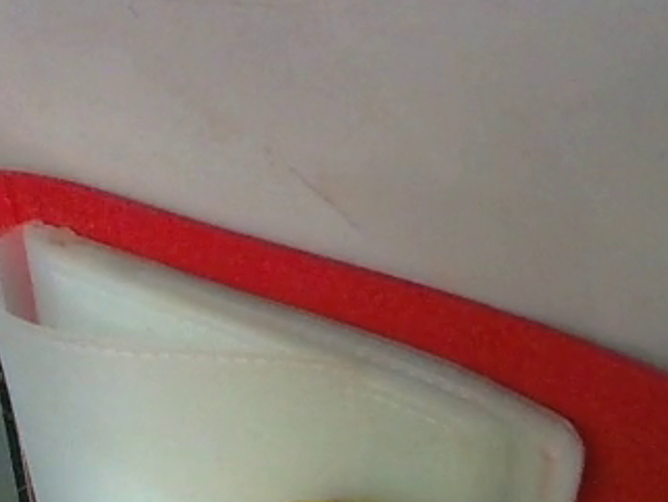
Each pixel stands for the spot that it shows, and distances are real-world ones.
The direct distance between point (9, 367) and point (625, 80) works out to 3.4 inches.
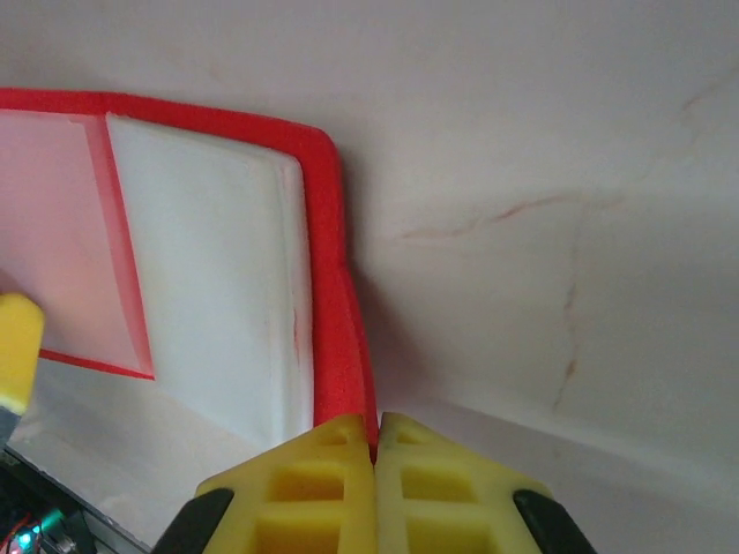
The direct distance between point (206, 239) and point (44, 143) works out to 2.8 inches.
